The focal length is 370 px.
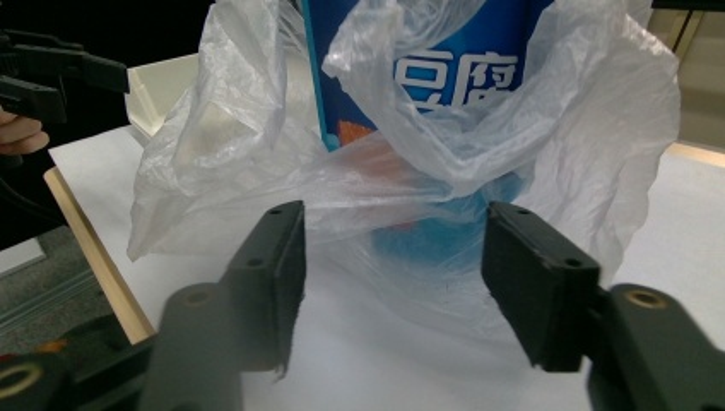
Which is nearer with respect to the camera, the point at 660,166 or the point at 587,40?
the point at 587,40

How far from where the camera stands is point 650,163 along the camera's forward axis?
0.191 meters

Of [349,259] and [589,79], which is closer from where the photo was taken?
[589,79]

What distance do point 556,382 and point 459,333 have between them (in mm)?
60

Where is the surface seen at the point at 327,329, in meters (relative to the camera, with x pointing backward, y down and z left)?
(-0.254, 0.085, 0.024)

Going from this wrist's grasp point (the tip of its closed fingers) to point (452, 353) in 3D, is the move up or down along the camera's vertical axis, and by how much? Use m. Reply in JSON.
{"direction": "down", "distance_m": 0.087}

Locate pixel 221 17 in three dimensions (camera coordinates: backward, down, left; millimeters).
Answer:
(-213, -108, 81)

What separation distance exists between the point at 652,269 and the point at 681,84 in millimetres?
1347

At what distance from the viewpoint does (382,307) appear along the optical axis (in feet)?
0.865

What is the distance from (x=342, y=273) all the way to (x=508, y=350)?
0.127 meters

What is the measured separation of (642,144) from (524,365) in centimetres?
14.0

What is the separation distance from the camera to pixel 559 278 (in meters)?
0.070

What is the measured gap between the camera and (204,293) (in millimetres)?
69

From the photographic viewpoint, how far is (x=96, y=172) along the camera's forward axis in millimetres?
461

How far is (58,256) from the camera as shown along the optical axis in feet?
5.030

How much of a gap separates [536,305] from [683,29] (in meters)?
1.572

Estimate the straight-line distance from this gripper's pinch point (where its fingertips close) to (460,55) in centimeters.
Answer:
14.6

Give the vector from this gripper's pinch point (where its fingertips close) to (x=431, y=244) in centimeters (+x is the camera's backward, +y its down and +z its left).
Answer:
(-17.1, 2.3, -4.4)

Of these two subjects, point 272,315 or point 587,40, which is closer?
point 272,315

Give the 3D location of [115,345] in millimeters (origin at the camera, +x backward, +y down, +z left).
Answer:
(-377, 143, 252)

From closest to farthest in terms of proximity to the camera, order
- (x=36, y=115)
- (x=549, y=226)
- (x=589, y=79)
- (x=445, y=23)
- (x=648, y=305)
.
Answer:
(x=648, y=305) → (x=549, y=226) → (x=589, y=79) → (x=445, y=23) → (x=36, y=115)

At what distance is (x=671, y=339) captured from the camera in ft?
0.184

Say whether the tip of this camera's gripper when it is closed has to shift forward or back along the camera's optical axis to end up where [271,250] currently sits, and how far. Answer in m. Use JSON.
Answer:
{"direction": "back", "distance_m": 0.036}

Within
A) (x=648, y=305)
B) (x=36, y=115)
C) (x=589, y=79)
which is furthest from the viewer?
(x=36, y=115)

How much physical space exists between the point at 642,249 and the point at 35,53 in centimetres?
51.0

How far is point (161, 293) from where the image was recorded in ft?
0.953

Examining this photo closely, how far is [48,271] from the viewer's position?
1.466 meters
